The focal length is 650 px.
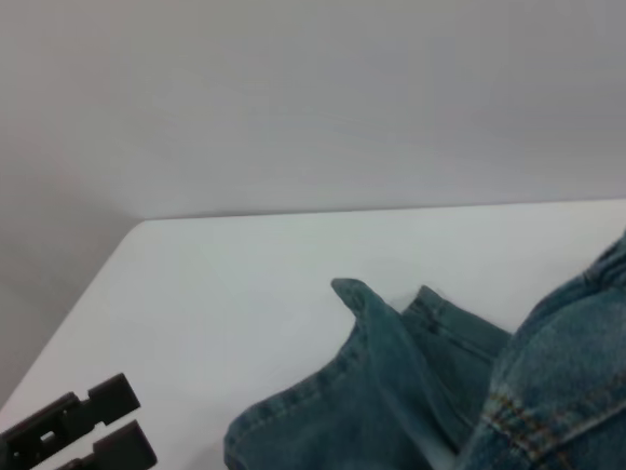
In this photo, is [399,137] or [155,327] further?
[155,327]

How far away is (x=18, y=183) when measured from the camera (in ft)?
2.839

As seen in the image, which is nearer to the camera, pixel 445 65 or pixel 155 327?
pixel 445 65

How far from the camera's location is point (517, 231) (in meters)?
0.414

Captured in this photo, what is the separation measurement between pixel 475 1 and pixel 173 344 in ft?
1.282

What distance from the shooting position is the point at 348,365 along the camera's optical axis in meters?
0.427

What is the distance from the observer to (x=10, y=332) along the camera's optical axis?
48.57 inches

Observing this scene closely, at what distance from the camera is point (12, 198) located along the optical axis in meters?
0.941

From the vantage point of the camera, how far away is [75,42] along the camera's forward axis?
49.4 cm

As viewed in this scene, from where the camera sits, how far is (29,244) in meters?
1.142

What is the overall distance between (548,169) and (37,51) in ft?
1.320

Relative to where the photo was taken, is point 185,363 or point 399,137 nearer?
point 399,137

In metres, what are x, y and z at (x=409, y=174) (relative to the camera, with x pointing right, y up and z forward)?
(0.068, 0.043, 0.459)

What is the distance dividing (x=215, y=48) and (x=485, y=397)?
27.0 centimetres

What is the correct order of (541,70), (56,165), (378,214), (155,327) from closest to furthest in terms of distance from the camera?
1. (541,70)
2. (378,214)
3. (155,327)
4. (56,165)

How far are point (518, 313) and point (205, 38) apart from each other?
10.12 inches

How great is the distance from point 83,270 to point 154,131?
2.082ft

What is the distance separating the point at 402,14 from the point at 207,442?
0.315m

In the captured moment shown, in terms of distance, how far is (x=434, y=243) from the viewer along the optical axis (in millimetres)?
452

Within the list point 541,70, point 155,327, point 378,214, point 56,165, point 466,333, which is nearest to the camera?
point 541,70

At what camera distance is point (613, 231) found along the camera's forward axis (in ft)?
1.214

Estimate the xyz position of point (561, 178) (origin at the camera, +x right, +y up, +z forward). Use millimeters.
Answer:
(150, 34, 393)

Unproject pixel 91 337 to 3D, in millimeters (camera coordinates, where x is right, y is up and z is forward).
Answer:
(-224, -104, 671)
